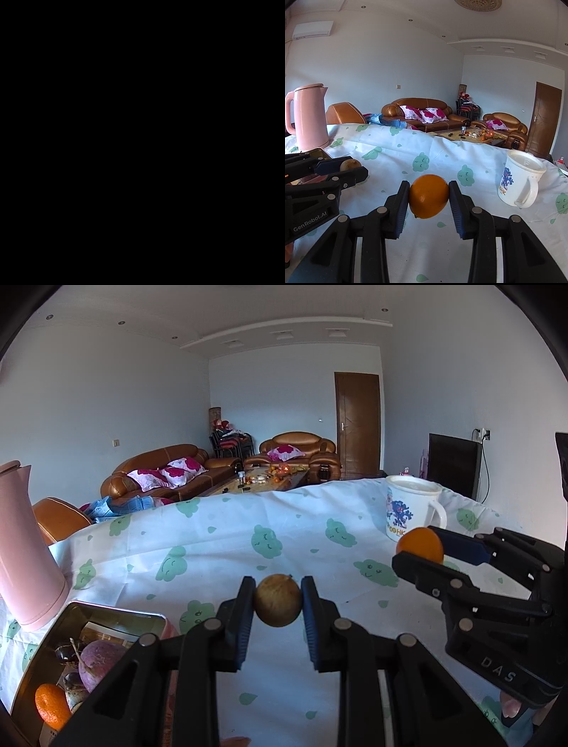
In this picture, how far from the camera is the small brown round fruit seen at <277, 601>? roughly 9.9 cm
Any idea how far the metal tin seen at <117, 612> is from the small brown round fruit seen at <277, 601>? roughly 16.3 cm
distance camera the metal tin seen at <117, 612> roughly 15.0 cm
Is the distance from the camera to pixel <356, 422> smaller than the distance from the camera to pixel <120, 403>? Yes or no? no
how far pixel <285, 604> from pixel <280, 360> roughly 463.0 cm
Tell me which of pixel <285, 604> and pixel <228, 571> sits nearer to the lens. pixel <285, 604>
Is pixel <312, 463> nearer than 100 cm to the camera or not? Yes or no? no
